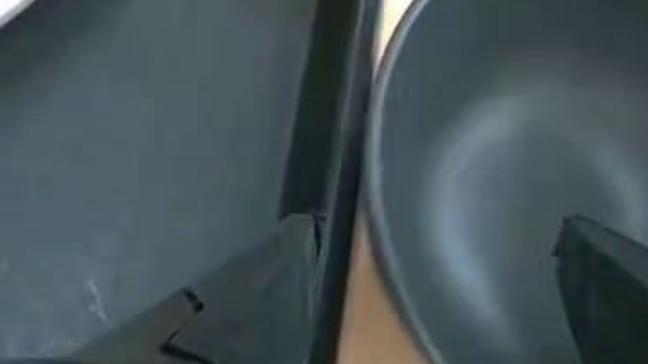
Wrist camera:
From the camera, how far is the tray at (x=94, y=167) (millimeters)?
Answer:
Somewhere near 194 mm.
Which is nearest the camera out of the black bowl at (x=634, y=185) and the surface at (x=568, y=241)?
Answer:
The closer one is the surface at (x=568, y=241).
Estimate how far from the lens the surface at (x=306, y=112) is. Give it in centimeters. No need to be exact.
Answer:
21 cm.
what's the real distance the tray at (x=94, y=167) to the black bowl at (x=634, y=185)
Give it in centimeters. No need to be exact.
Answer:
It's about 18 cm.
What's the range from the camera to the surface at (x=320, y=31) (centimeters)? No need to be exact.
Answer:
That's 21 cm.
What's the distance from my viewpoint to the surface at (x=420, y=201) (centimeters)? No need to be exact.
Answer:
18 cm or so.
